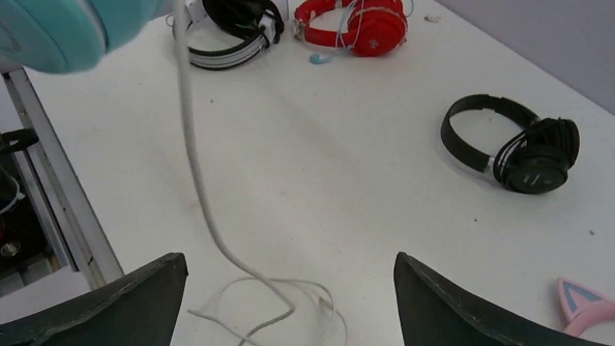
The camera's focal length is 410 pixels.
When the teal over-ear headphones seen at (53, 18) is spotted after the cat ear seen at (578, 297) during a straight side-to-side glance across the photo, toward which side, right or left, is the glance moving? left
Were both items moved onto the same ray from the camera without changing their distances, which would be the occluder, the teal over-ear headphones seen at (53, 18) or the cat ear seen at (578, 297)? the teal over-ear headphones
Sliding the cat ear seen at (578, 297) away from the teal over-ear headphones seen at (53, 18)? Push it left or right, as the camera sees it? right
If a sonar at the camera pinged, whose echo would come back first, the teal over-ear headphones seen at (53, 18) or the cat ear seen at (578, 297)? the teal over-ear headphones
